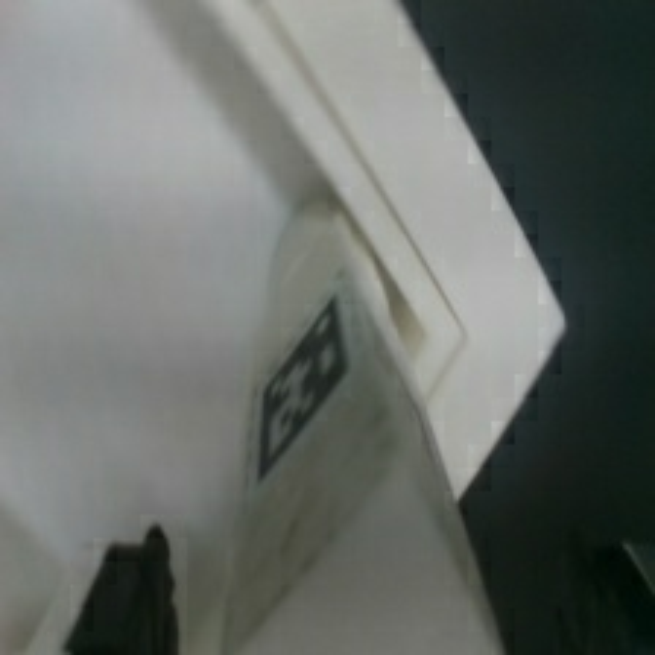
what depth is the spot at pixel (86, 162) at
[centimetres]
approximately 12.9 cm
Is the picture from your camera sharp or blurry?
The picture is blurry, with soft edges and little fine detail.
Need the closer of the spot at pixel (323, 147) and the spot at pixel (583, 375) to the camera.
the spot at pixel (323, 147)
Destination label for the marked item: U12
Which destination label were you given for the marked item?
The destination label for the marked item is U12.
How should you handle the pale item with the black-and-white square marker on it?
Grip it gently and lift it slowly so it doesn't catch on the white rim beside it.
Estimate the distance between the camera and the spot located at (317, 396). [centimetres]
approximately 8.0 cm
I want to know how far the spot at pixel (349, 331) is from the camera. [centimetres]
approximately 7.6 cm
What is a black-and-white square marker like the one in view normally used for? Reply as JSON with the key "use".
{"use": "being read by a camera to identify or locate an item"}
